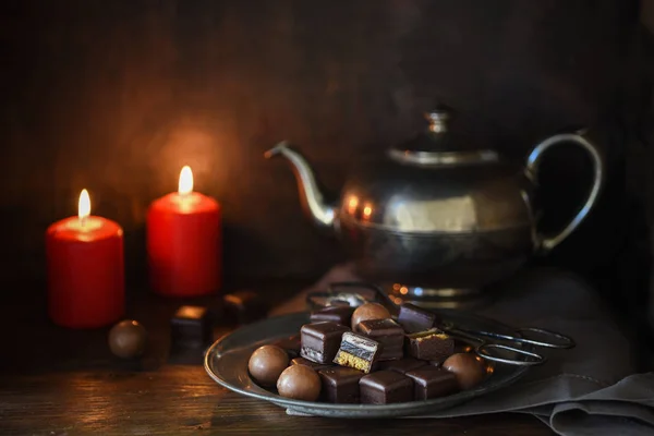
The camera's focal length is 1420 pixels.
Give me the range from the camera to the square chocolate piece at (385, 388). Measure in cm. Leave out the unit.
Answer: 79.0
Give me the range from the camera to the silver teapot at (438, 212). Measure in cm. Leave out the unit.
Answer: 94.2
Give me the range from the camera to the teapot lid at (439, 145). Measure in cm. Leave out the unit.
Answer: 96.8
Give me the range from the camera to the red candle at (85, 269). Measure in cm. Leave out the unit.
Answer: 96.4
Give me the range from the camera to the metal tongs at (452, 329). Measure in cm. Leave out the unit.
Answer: 87.4
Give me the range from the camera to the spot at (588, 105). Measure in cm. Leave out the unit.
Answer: 107.0
